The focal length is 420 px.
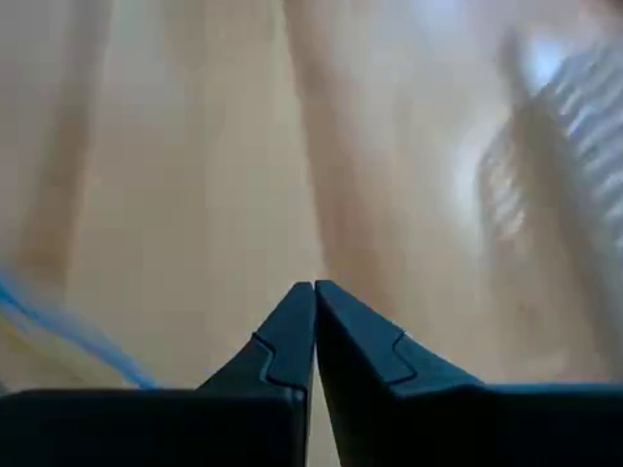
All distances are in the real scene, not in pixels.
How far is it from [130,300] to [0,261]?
41 millimetres

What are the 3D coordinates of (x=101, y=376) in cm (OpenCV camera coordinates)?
(-6.1, 4.2, 11.8)

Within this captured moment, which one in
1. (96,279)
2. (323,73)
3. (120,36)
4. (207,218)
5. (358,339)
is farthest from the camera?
(323,73)

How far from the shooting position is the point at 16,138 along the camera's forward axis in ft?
0.47

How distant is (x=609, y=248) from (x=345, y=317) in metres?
0.16

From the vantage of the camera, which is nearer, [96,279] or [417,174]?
[96,279]

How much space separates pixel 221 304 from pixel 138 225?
0.132ft

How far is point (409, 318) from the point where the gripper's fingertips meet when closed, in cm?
5.9

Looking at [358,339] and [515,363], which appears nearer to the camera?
[358,339]

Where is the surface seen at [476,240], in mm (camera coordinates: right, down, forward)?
(71, 3, 185)

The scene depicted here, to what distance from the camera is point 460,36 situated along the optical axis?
0.26 m

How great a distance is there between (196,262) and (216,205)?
0.02 m

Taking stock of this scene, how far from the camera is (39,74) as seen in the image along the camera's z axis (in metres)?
0.16

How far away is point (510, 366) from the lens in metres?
0.16

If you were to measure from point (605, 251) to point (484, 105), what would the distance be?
0.09 m

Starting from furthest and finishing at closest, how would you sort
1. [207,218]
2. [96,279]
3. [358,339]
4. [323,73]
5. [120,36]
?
[323,73]
[120,36]
[207,218]
[96,279]
[358,339]

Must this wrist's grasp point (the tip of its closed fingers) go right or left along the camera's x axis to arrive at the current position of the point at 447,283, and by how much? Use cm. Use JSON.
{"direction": "right", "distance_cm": 4.9}

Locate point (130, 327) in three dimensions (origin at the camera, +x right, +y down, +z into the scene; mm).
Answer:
(-56, 29, 127)

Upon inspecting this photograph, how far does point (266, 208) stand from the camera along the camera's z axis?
0.16 metres

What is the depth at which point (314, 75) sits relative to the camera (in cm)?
20.4

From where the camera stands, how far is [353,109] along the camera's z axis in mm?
202

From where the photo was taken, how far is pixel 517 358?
16.3 centimetres

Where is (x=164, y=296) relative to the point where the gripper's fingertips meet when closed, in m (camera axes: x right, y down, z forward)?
(-0.052, 0.002, 0.025)

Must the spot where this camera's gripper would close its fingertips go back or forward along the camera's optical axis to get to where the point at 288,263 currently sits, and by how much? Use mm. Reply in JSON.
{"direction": "forward", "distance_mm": 44}

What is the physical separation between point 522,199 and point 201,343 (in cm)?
16.2

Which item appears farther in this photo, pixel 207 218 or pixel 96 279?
pixel 207 218

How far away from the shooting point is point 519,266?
0.19m
